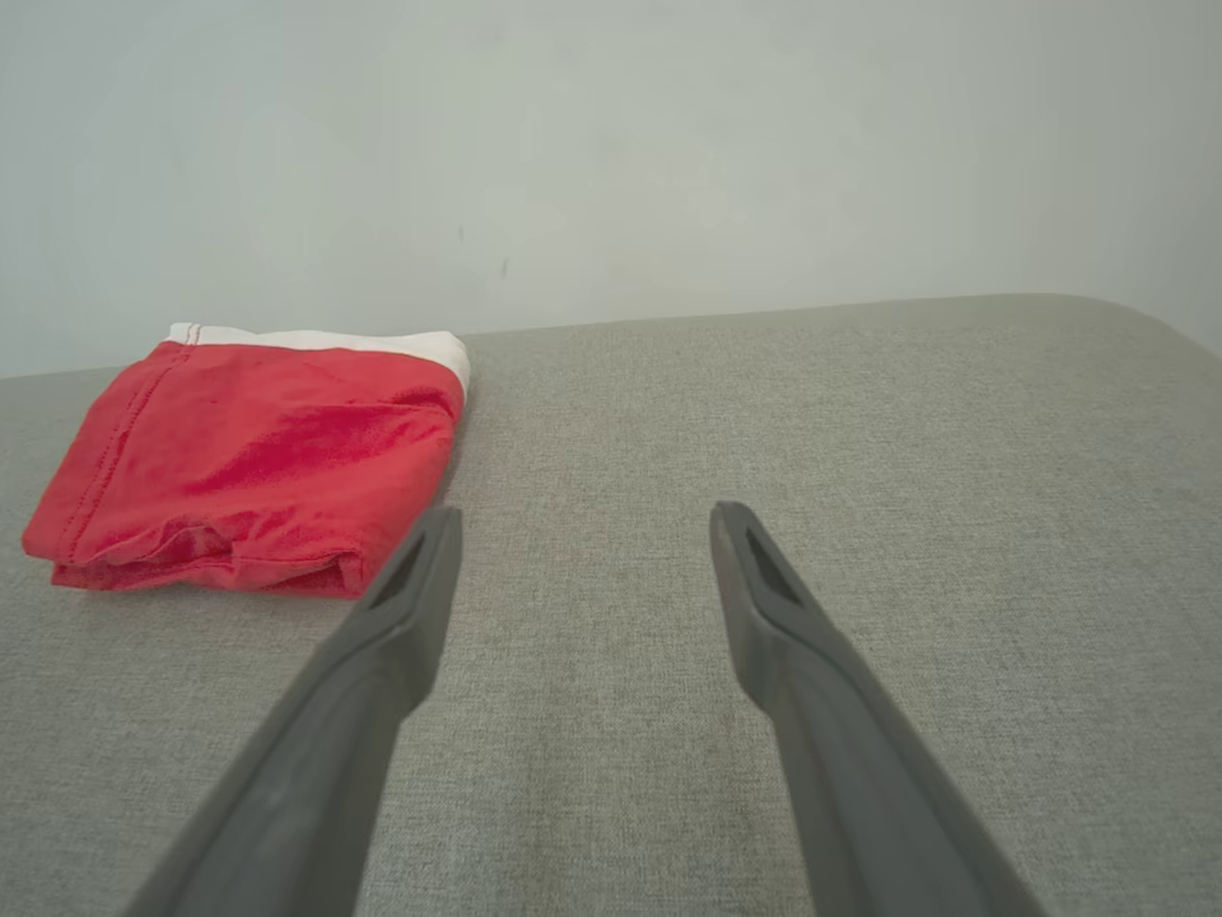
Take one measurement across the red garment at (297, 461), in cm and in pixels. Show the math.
True size ≈ 16.1 cm
Edges: (66, 454), (444, 466)
Size in pixels = sqrt((444 - 66)^2 + (466 - 454)^2) = 378 px
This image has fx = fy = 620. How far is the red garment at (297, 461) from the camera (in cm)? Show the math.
Distance = focal length * true size / size in pixels = 620 * 16.1 / 378 = 26.4 cm
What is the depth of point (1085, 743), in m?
0.174
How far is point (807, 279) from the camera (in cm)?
58.1
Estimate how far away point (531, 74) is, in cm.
49.5
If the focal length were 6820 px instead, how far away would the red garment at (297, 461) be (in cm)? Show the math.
Distance = focal length * true size / size in pixels = 6820 * 16.1 / 378 = 290.5 cm
